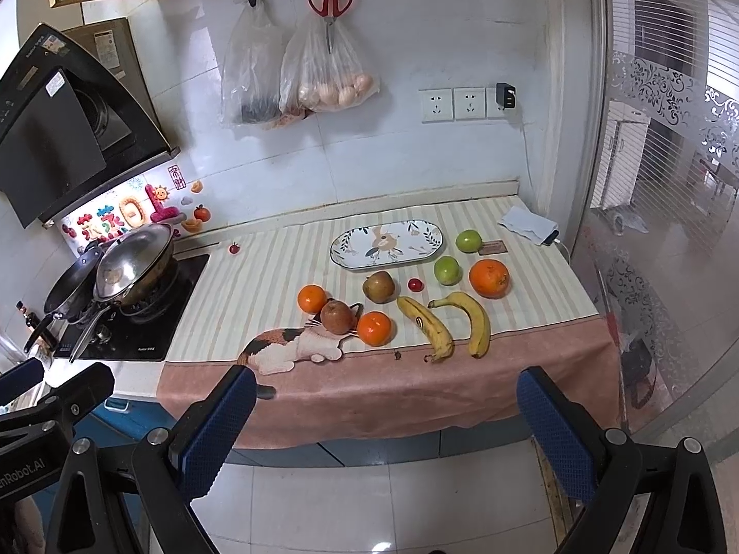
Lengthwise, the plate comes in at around 27.8 centimetres.
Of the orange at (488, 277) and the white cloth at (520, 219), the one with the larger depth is the white cloth.
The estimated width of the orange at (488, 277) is 8.3 centimetres.
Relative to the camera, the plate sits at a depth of 78.8 centimetres.
